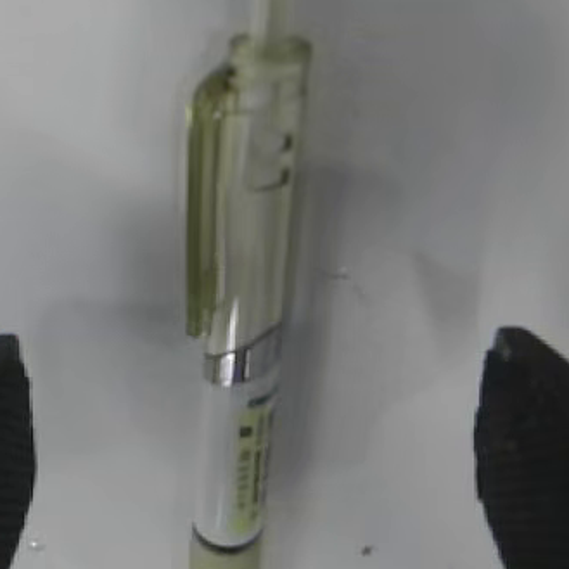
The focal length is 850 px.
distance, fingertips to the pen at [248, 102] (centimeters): 3.7
